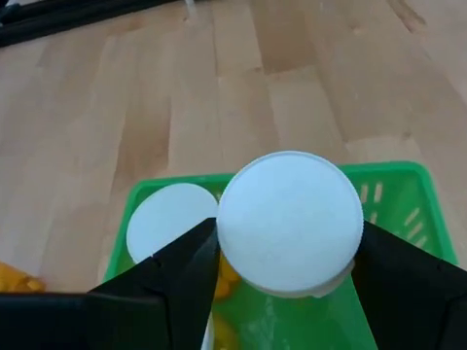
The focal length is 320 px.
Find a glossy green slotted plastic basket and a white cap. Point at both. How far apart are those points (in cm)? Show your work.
Glossy green slotted plastic basket: pixel (273, 322), depth ≈ 17.5 cm
White cap: pixel (291, 213), depth ≈ 9.8 cm
Gap in the image plane ≈ 6.9 cm
Depth gap = 17.5 − 9.8 = 7.7 cm
Total distance = √(gap in the image plane² + depth gap²) = √(6.9² + 7.7²) = 10.3 cm
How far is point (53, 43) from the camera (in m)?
0.424
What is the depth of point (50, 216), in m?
0.252
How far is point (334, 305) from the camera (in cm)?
17.4
